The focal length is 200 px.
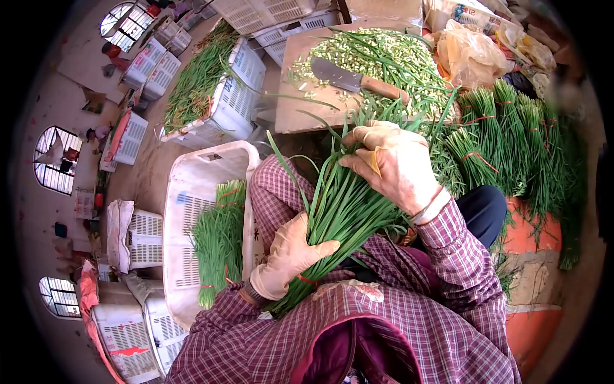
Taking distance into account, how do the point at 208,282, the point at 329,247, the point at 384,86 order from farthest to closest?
the point at 208,282
the point at 384,86
the point at 329,247

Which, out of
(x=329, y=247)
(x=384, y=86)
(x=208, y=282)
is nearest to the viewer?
(x=329, y=247)

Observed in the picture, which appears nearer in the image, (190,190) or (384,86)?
(384,86)

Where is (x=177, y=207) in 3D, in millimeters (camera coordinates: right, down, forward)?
(-553, 57, 669)

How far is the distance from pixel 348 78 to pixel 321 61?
0.370 feet

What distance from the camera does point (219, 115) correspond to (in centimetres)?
71.5

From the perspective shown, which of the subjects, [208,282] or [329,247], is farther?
[208,282]

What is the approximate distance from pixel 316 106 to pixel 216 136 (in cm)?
60.2

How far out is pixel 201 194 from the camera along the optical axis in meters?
0.781

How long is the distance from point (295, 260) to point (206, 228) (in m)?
0.600

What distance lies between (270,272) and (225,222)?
521 mm

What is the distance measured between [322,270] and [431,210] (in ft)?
0.688

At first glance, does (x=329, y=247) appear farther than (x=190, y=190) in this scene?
No

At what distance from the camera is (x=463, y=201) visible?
12.37 inches

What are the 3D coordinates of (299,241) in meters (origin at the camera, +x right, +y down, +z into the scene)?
(-0.020, 0.071, 0.285)

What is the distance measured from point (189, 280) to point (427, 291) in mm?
863

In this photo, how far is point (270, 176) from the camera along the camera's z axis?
432mm

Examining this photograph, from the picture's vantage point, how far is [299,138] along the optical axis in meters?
0.872

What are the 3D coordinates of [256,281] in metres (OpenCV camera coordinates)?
(-0.083, 0.131, 0.263)

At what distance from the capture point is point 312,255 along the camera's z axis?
0.280 meters

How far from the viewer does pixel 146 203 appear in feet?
4.344

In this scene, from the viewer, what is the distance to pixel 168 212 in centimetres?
62.3

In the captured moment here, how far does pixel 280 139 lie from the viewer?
925 mm
